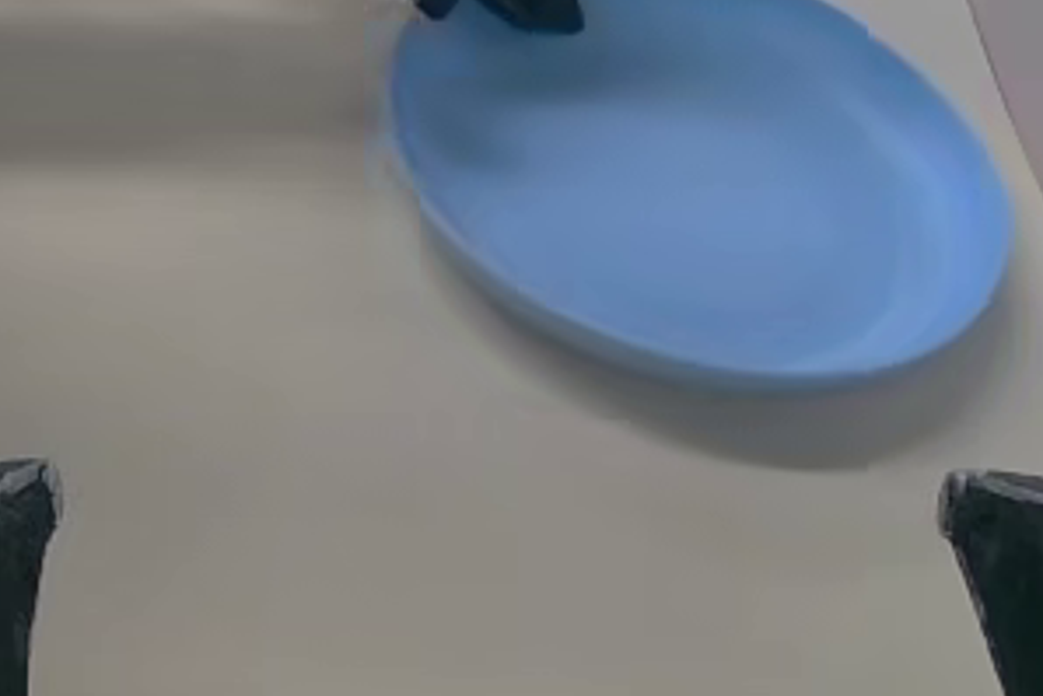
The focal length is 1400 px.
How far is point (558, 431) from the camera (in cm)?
36.7
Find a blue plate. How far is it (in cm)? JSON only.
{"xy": [705, 169], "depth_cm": 43.8}
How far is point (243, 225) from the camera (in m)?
0.393
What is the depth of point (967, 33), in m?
0.524
